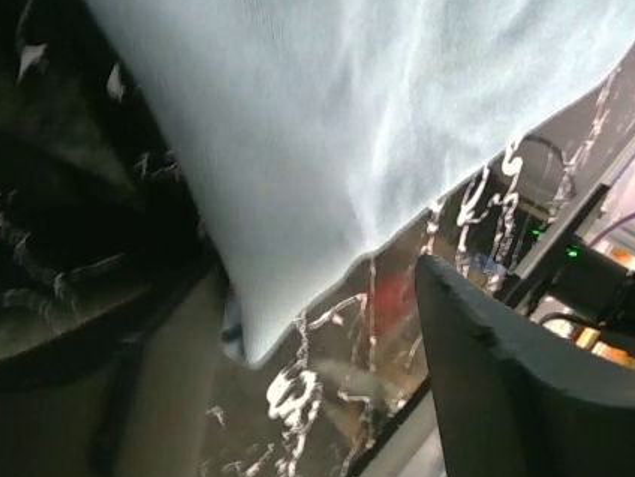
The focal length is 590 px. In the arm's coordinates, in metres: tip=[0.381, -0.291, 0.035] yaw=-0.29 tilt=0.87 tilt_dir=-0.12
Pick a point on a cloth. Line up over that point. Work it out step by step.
Cloth: at (340, 6)
Spot straight below the gripper: (316, 261)
Error right in the picture: about 0.014 m
Error up in the picture: about 0.063 m
Picture right, in the arm's axes = (cos(yaw), sin(yaw)) = (cos(-0.29), sin(-0.29)) = (0.958, -0.286)
Picture up, in the arm's axes = (-sin(yaw), cos(yaw)) = (0.286, 0.958)
Move = error right * picture right + error up * picture up = 0.014 * (0.958, -0.286) + 0.063 * (0.286, 0.958) = (0.031, 0.056) m
Goal = tip + move = (0.381, -0.291) + (0.031, 0.056) = (0.412, -0.235) m
Distance to move = sqrt(0.031^2 + 0.056^2) = 0.064 m
Lined up to begin with (within 0.02 m)? 0.064 >= 0.02, so no
